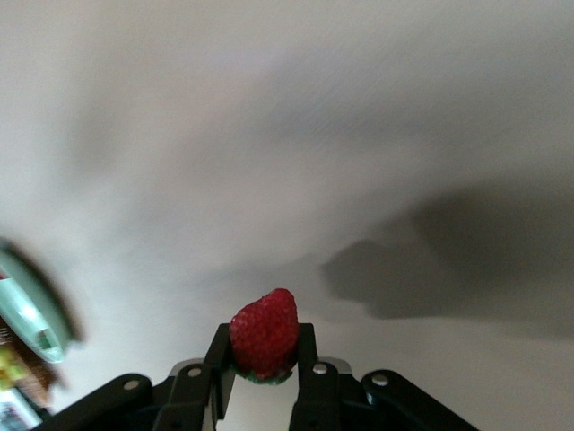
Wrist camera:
open gripper how much for the red strawberry seen at column 264, row 329?
Roughly 2.7 cm.

How far into the scene is the red strawberry seen at column 264, row 329, counting from the camera?
Roughly 13.1 cm.

